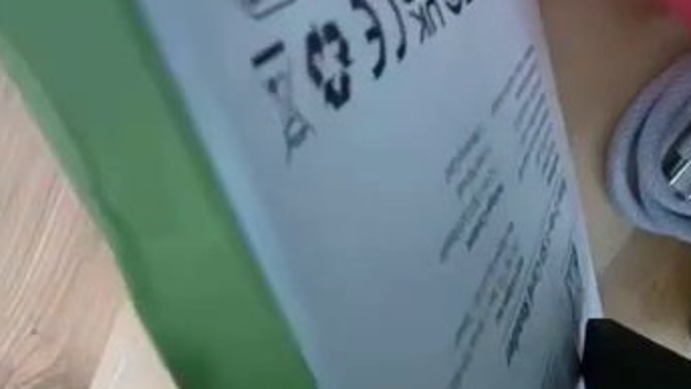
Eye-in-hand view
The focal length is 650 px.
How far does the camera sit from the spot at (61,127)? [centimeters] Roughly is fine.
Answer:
5 centimetres
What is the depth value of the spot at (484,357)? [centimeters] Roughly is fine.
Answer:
7 centimetres
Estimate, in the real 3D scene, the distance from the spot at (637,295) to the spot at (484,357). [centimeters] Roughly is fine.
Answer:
7 centimetres
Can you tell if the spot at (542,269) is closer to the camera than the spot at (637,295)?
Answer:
Yes
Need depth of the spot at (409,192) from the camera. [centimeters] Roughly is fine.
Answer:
6 centimetres
